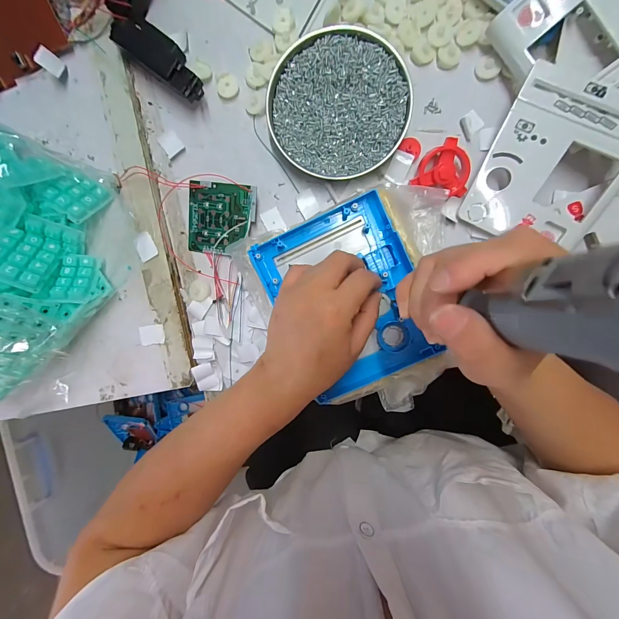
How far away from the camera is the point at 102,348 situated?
1.104 feet

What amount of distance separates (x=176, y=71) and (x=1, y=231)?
224 mm

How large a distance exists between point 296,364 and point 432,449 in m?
0.168

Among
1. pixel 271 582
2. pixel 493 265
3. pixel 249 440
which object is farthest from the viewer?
pixel 249 440

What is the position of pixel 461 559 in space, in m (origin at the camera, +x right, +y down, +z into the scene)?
(0.100, 0.164, 0.200)

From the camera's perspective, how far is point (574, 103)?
26.9cm

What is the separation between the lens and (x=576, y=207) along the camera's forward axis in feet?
0.964

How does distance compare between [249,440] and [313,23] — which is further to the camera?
[313,23]

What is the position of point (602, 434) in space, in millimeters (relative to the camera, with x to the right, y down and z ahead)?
(227, 97, 236)

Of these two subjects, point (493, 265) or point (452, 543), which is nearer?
point (493, 265)

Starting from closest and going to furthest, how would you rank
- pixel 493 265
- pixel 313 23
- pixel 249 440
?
pixel 493 265, pixel 249 440, pixel 313 23

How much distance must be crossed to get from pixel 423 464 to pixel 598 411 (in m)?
0.143

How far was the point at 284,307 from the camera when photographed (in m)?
0.252

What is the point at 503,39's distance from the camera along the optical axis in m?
0.279

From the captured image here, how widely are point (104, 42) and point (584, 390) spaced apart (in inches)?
21.45

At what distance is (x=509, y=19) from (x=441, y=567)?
44.2 centimetres

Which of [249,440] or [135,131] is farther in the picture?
[135,131]

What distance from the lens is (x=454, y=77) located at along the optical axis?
30.7cm

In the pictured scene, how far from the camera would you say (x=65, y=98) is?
32.4cm

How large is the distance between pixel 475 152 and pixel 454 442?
0.961 ft

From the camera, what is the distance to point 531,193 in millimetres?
287

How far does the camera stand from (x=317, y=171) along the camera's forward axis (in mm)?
312

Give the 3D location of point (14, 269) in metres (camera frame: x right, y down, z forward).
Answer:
(-0.260, -0.035, 0.269)
